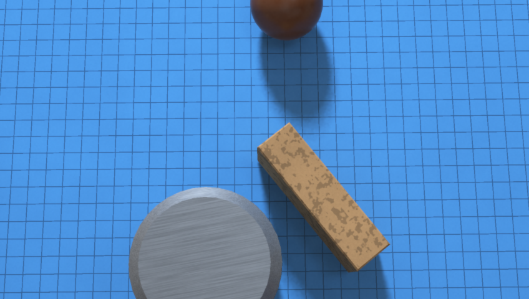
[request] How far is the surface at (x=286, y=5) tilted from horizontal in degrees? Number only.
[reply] 26
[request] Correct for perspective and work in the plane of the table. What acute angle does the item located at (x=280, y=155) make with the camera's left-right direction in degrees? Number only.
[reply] 51
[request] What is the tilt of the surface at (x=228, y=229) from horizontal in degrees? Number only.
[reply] 0
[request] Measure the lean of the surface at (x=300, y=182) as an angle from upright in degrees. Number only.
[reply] 90
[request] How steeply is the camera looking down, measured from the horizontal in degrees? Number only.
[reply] 79
